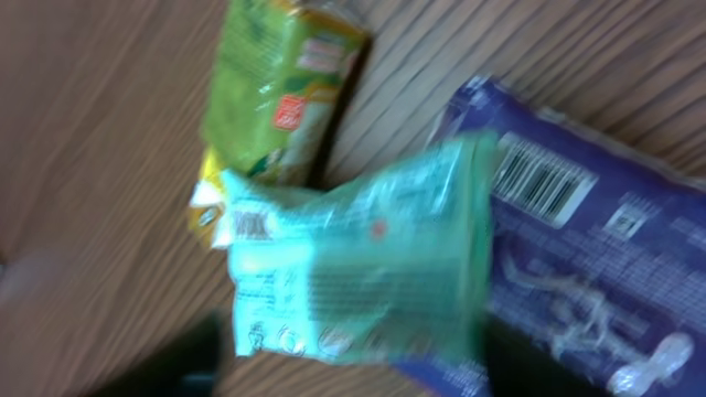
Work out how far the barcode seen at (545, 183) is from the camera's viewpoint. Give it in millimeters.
The camera is 121 mm from the barcode seen at (545, 183).
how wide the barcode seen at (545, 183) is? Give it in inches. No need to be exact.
I'd estimate 1 in.
